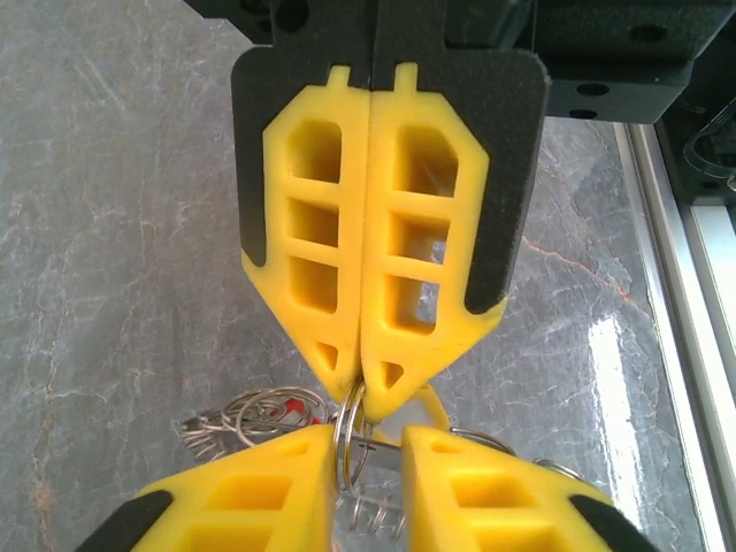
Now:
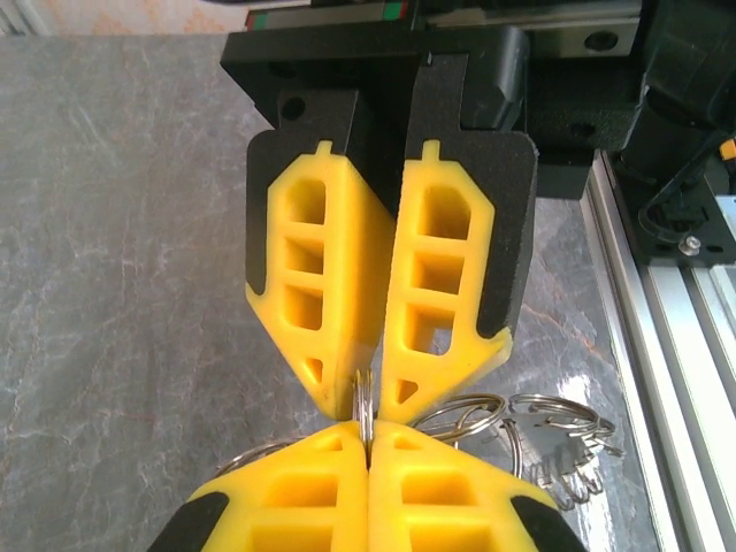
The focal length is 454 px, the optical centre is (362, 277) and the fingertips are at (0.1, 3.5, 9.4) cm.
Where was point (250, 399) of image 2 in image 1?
[274, 356]
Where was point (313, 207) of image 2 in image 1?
[325, 157]
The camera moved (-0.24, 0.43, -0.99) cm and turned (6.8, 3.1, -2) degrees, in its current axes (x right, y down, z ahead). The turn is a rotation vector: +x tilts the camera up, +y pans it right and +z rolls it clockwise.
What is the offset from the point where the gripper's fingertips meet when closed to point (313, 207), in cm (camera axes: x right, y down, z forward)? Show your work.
Same point in image 1: (325, 157)
Lens distortion: small
Corrected for the turn = (325, 157) rotated by (-6.8, -3.1, 2) degrees = (305, 211)
Parallax in x = 305 - 313 = -8 px, too small to triangulate
Depth by eye ~ 11.1 cm
Right of the camera = (x - centre x) * depth / focal length = (313 - 362) * 11.1 / 454 = -1.2 cm
Down from the camera = (y - centre y) * depth / focal length = (207 - 277) * 11.1 / 454 = -1.7 cm
Offset = (right, down, depth) - fingertips = (-1.2, -1.7, 11.1) - (0.1, 3.5, 9.4) = (-1.3, -5.2, 1.7) cm
Is that point where the fingertips would close? no
